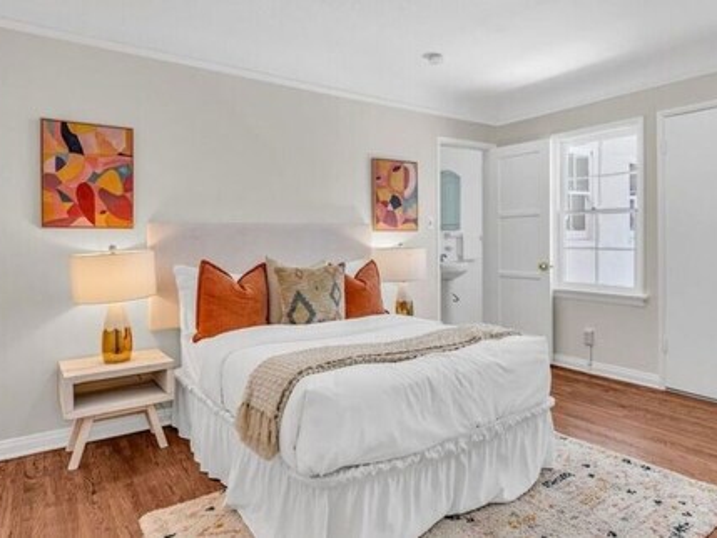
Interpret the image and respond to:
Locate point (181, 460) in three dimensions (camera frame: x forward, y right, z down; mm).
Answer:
(3033, -952, 1038)

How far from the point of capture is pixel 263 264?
3.49 m

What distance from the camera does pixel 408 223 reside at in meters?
4.69

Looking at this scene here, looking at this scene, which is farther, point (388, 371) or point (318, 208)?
point (318, 208)

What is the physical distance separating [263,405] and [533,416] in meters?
1.30

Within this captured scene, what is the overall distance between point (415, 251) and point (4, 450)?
2850mm

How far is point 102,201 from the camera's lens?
3.33 meters

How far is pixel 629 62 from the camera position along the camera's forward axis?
392 cm

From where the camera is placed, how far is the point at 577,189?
4.66 meters

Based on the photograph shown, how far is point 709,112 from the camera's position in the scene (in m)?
3.63

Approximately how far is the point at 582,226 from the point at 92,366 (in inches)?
152

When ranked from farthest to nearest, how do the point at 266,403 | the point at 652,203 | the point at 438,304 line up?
the point at 438,304 > the point at 652,203 > the point at 266,403

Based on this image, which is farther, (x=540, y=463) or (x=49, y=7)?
(x=49, y=7)

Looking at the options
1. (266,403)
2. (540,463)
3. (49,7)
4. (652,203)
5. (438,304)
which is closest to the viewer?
(266,403)

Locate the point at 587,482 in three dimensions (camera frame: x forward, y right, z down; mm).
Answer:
(2517, 1098, 1021)

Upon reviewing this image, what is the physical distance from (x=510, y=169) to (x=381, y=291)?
6.30 feet

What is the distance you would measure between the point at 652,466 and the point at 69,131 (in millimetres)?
3654

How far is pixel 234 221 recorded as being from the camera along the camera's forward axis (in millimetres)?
3820

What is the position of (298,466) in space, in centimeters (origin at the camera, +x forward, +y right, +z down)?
(189, -20, 68)

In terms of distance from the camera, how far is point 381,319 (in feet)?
10.9

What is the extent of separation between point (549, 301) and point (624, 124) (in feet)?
5.29

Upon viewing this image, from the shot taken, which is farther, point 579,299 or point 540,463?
point 579,299

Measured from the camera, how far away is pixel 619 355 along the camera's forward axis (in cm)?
430
